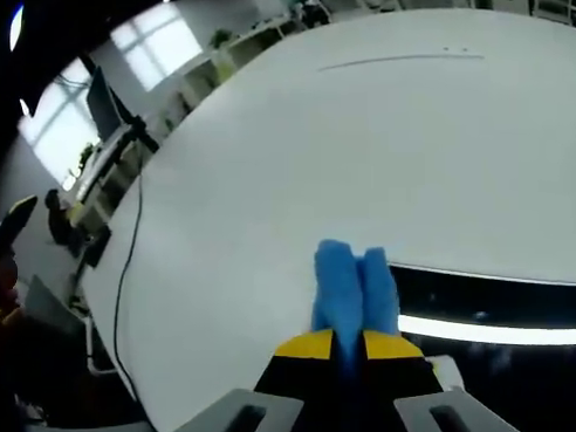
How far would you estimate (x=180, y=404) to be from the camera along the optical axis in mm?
149

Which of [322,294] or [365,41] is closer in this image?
[322,294]

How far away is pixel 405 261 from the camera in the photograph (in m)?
0.138

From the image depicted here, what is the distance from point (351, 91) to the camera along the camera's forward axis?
0.994 feet

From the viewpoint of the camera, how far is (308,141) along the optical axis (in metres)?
0.268

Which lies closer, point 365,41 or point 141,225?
point 141,225

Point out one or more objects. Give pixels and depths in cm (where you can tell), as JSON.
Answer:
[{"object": "folded blue cleaning cloth", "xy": [349, 285], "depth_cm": 10.7}, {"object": "white table", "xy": [417, 145], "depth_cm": 19.0}, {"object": "dark flat mirror", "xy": [520, 357]}]

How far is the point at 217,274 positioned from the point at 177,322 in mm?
64

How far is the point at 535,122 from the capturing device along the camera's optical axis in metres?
0.136

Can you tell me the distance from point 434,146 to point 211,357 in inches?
9.98

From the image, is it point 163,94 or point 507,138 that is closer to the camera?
point 507,138

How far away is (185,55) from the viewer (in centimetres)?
398.7

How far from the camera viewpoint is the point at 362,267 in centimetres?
11.4

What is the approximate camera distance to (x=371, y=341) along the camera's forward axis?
8.5 cm

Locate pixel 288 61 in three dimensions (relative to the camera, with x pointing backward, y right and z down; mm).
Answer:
(-572, -17, -413)

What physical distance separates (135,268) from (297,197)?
0.864 feet

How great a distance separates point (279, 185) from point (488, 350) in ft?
0.717

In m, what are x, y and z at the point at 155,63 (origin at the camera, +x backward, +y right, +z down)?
(-3.661, -2.767, -2.909)
